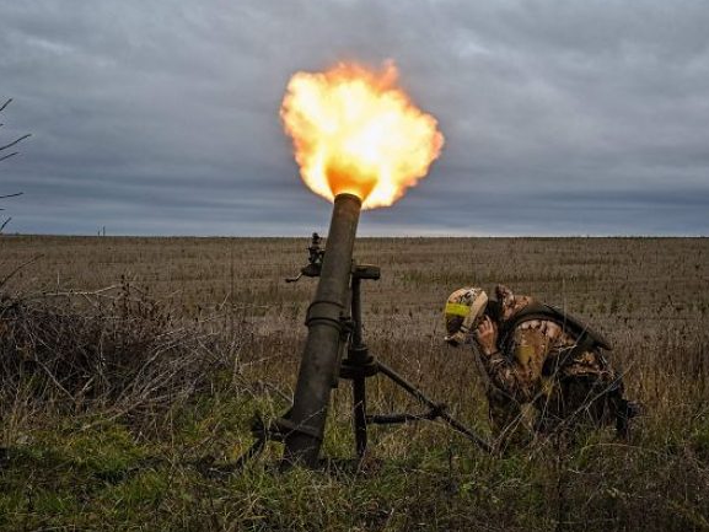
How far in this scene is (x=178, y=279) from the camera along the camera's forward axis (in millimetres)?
28650

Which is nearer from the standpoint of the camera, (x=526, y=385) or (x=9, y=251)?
(x=526, y=385)

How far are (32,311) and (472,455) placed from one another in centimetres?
517

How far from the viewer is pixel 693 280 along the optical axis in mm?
25350

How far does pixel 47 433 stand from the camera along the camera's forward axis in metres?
6.47

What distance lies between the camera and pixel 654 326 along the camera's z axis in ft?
52.4

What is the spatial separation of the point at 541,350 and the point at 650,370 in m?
3.65

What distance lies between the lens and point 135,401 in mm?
7657

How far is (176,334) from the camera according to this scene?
8.75 meters

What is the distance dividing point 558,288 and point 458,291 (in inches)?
741

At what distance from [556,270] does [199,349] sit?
23.1 meters

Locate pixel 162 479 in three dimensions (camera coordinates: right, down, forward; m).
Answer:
(-1.32, 1.47, 5.23)

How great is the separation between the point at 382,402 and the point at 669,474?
11.9 ft

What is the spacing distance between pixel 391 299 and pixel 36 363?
14.8 metres

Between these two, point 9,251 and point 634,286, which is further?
point 9,251

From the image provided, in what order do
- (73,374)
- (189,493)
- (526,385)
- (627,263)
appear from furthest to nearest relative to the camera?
(627,263) → (73,374) → (526,385) → (189,493)

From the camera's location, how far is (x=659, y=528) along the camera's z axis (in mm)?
4515

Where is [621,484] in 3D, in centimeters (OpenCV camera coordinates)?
(183, 150, 510)

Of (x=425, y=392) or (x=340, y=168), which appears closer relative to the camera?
(x=340, y=168)

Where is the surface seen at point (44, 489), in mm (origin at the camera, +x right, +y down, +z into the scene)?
(-2156, 1559, 5333)

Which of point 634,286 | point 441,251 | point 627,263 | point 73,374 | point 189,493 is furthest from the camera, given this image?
point 441,251

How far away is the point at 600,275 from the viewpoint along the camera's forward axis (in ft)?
90.1

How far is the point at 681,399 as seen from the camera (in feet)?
23.4
